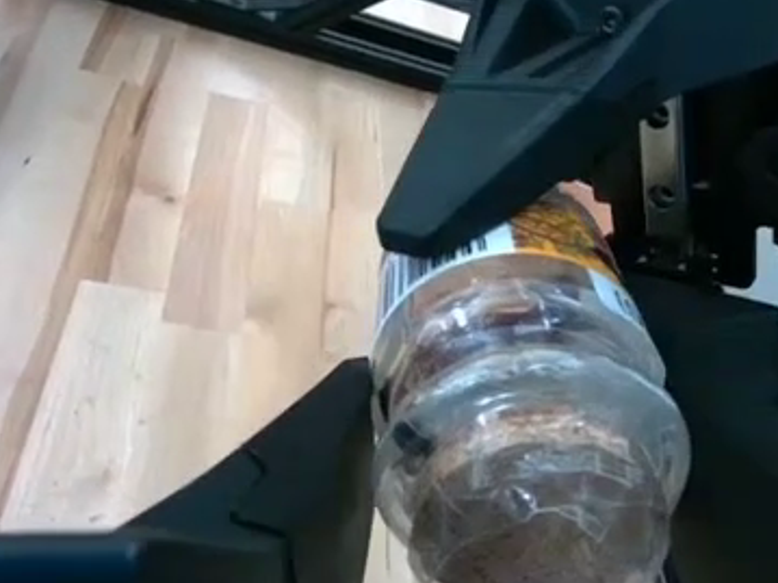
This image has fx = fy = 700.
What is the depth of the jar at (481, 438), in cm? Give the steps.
Actual size ≈ 3.4 cm
Endpoints: (374, 473), (661, 381)
Apparent size = √((661 - 374)² + (473 - 381)²) = 301 px
Distance from the camera = focal length · actual size / apparent size = 700 · 3.4 / 301 = 7.9 cm
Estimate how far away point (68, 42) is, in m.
0.494
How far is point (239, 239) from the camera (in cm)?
43.4
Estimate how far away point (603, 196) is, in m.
0.180
